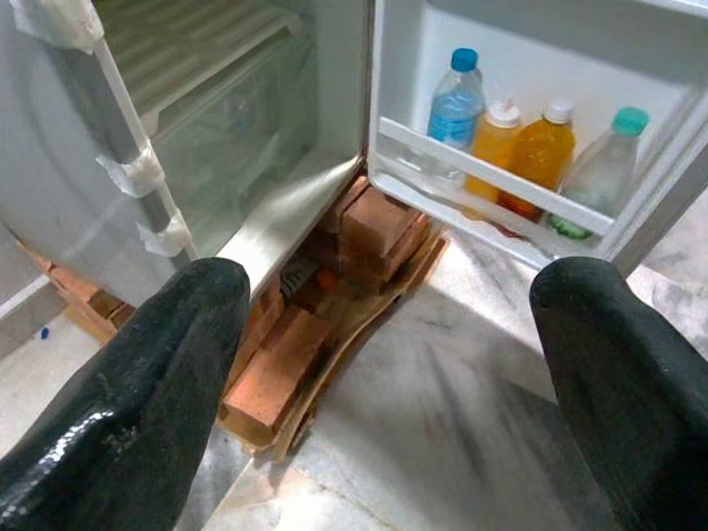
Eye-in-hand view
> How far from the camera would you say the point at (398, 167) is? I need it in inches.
25.9 in
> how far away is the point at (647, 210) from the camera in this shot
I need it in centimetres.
43.7 cm
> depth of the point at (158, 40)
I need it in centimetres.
50.0 cm
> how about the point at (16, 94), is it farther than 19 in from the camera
no
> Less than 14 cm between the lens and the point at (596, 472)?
yes
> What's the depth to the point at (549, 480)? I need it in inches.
28.8 in
